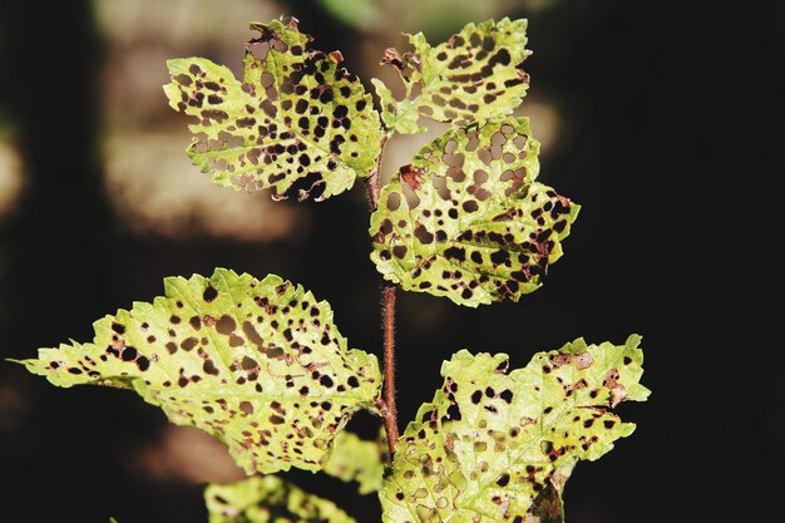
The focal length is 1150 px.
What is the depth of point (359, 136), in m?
0.28
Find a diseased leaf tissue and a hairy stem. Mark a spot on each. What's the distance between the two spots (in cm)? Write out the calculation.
Diseased leaf tissue: pixel (231, 365), depth ~ 27.4 cm
Hairy stem: pixel (386, 324), depth ~ 28.3 cm
Gap in the image plane ~ 3.8 cm
Depth gap = 28.3 - 27.4 = 0.9 cm
Straight-line distance = sqrt(gap in the image plane**2 + depth gap**2) = sqrt(3.8**2 + 0.9**2) = 3.9 cm
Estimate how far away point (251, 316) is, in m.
0.28
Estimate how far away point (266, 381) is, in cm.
27.3
